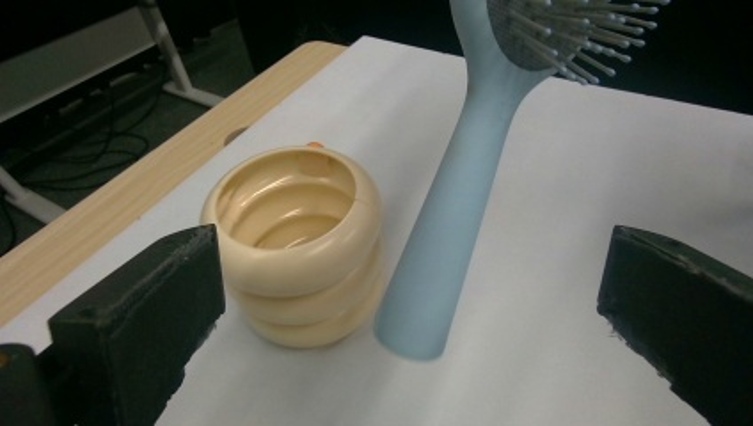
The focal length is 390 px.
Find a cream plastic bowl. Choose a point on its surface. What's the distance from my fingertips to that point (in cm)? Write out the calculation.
Where the fingertips would meet: at (409, 238), depth ~ 11.4 cm
Cream plastic bowl: at (293, 205), depth ~ 27.2 cm
Forward = object depth - fingertip depth = 27.2 - 11.4 = 15.8 cm
Right of the fingertips ~ -6.8 cm
Down from the fingertips ~ -1.3 cm
Straight-line distance = sqrt(forward**2 + right**2 + down**2) = sqrt(15.8**2 + (-6.8)**2 + (-1.3)**2) = 17.3 cm
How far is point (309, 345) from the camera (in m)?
0.247
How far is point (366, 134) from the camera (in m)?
0.411
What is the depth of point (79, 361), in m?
0.051
